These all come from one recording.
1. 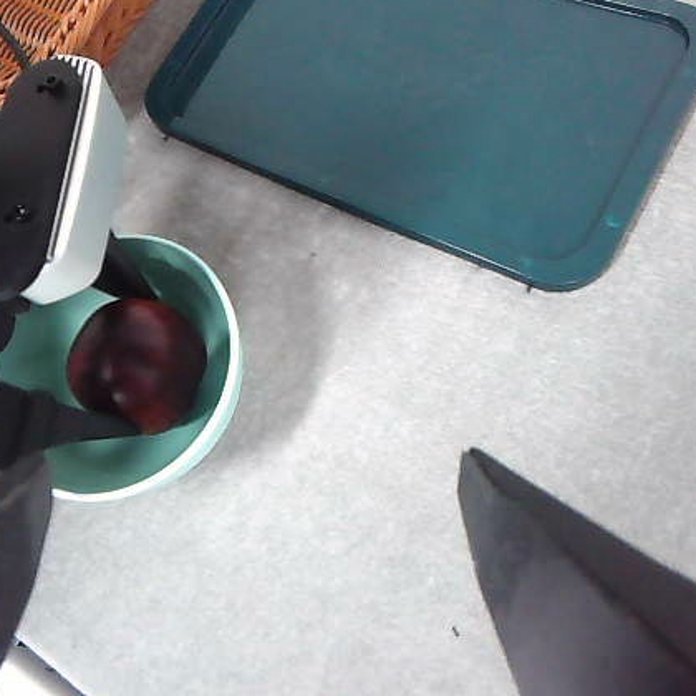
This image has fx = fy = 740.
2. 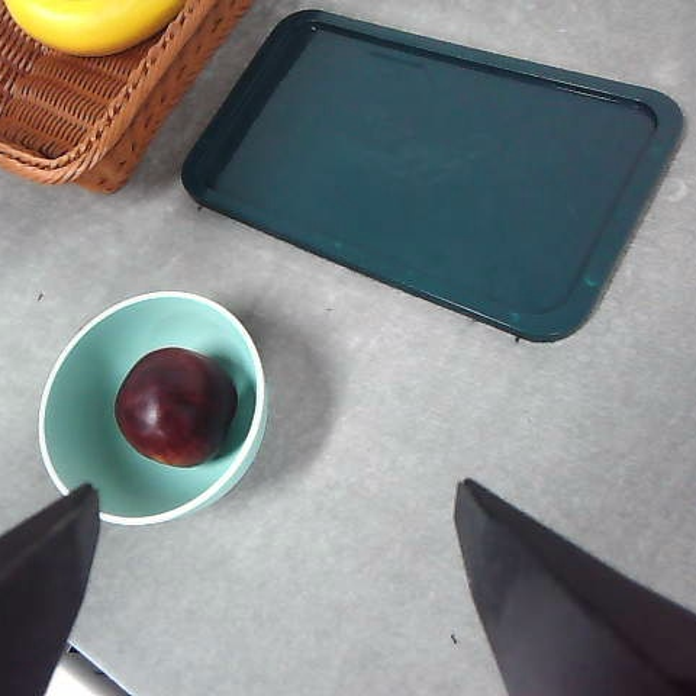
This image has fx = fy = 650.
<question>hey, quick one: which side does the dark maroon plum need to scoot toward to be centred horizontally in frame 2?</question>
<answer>right</answer>
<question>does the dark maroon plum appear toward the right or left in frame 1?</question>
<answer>left</answer>
